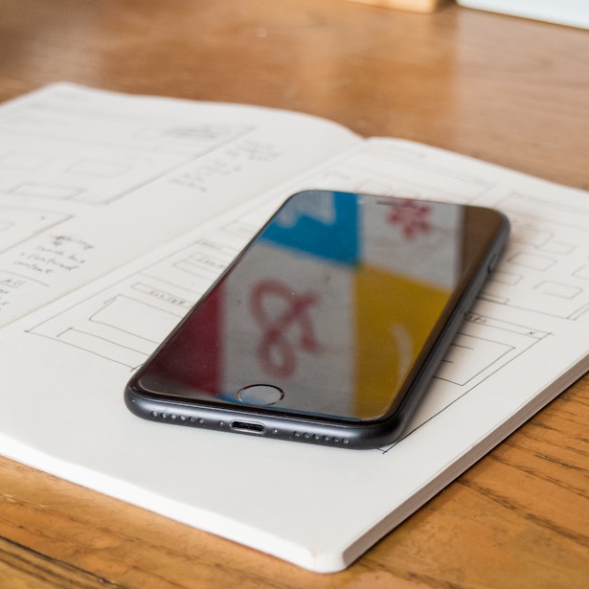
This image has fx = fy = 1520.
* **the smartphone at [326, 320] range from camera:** 0.42 m.
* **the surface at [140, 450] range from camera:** 0.38 m.
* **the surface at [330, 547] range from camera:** 0.35 m.
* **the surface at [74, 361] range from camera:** 0.42 m.
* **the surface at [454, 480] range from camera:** 0.38 m.
